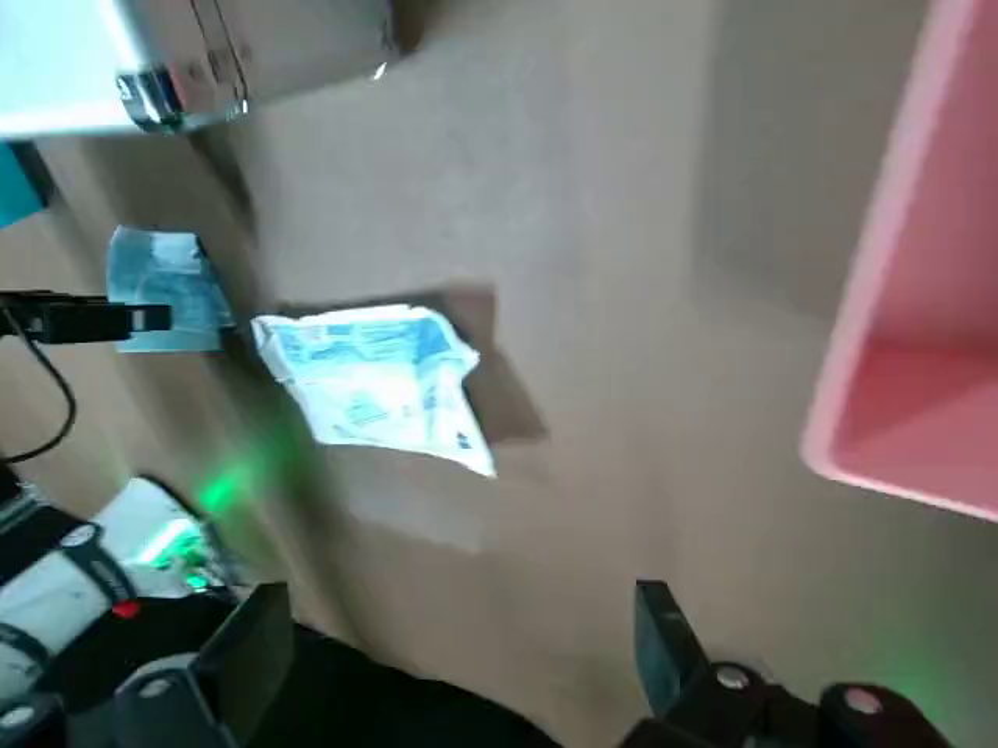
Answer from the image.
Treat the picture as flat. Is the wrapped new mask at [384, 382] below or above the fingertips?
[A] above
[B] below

[A] above

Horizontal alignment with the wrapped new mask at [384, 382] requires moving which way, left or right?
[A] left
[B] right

[A] left

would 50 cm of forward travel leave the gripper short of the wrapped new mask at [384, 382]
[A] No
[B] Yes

[A] No

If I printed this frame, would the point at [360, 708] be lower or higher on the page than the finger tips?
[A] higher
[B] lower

[B] lower

